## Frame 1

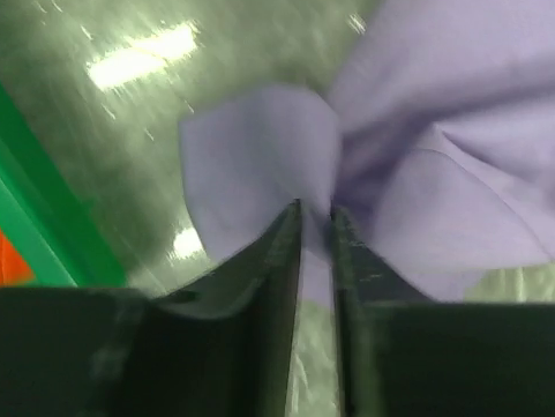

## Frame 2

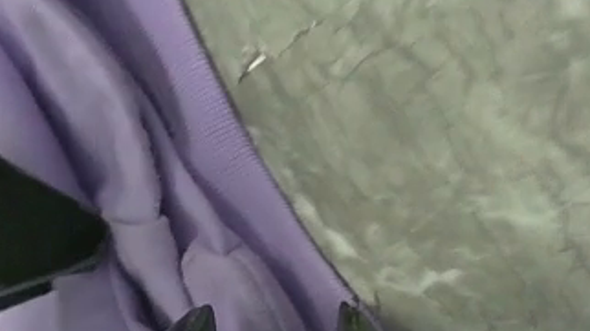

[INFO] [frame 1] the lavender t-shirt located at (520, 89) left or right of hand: right
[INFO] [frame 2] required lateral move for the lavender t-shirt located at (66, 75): left
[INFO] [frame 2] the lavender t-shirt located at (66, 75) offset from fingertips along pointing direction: 0.066 meters
